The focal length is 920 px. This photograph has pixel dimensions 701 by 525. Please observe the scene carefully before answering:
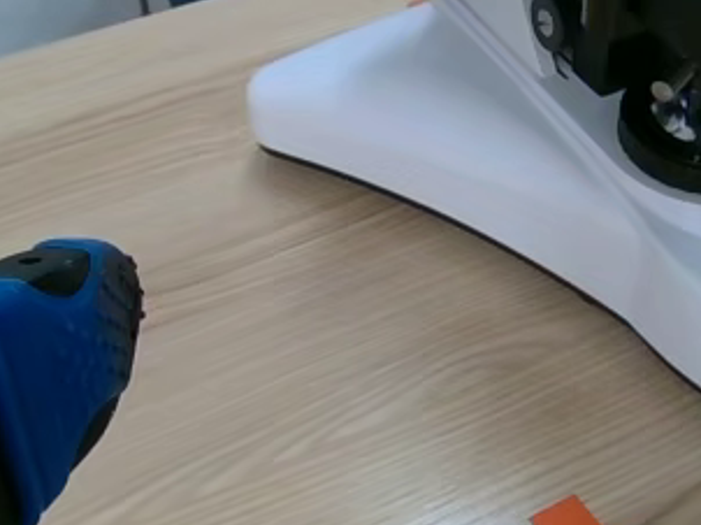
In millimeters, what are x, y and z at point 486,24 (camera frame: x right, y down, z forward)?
(57, -99, 381)

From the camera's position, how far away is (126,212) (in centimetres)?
42.9

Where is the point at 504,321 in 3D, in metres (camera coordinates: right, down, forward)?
(0.063, 0.024, 0.367)

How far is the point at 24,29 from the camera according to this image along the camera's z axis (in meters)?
1.221

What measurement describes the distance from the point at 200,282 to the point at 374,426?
106 mm

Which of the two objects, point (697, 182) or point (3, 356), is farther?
point (697, 182)

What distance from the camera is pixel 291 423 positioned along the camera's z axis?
0.343m

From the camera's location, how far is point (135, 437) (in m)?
0.345

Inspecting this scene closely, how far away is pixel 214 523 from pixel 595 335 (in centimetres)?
16.2

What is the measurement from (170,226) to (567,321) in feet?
0.597

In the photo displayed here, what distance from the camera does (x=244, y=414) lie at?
34.9 cm

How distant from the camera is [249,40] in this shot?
0.517 metres

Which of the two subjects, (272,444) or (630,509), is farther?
(272,444)

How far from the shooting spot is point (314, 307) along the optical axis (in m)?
0.381

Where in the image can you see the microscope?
(562, 180)

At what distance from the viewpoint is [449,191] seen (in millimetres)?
379

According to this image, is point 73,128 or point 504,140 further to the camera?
point 73,128

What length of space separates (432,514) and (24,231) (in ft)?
0.763
